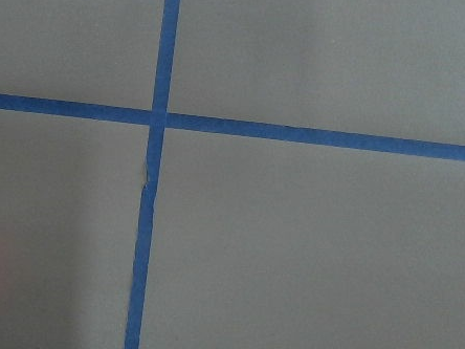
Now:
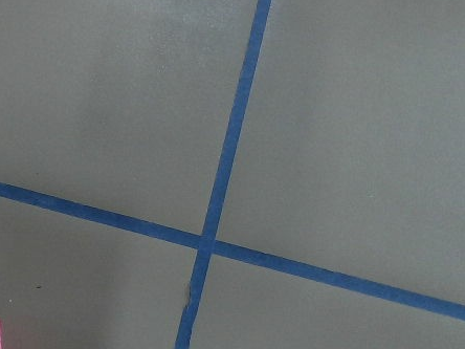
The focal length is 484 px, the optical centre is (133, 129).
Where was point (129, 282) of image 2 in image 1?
[81, 169]
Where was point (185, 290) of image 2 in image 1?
[142, 169]
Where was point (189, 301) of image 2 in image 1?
[147, 180]
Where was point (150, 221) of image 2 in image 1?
[94, 103]
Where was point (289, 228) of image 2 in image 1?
[245, 89]
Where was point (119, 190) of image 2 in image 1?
[57, 74]
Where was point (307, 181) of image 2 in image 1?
[260, 35]
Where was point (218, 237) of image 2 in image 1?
[169, 109]
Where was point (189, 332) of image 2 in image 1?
[151, 211]
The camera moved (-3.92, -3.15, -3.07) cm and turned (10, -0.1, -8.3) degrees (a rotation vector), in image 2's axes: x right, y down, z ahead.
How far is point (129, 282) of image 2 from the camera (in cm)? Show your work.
In image 1: (81, 169)
Lens distortion: small
Corrected for the turn = (81, 169) rotated by (-10, 0.1, 8.3) degrees = (69, 248)
Disparity in x = 69 - 129 = -60 px
Pixels from centre = 69 - 133 = -64 px
Depth = (focal length · move right - pixels from centre · move ahead) / disparity = (484 · (-3.92) - (-64) · (-3.07)) / (-60) = (-1897.28 - 196.48) / (-60) = -2093.76 / (-60) = 34.9 cm
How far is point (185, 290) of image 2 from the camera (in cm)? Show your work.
In image 1: (142, 169)
Lens distortion: small
Corrected for the turn = (142, 169) rotated by (-10, 0.1, 8.3) degrees = (131, 257)
Disparity in x = 131 - 185 = -54 px
Pixels from centre = 131 - 133 = -2 px
Depth = (focal length · move right - pixels from centre · move ahead) / disparity = (484 · (-3.92) - (-2) · (-3.07)) / (-54) = (-1897.28 - 6.14) / (-54) = -1903.42 / (-54) = 35.2 cm
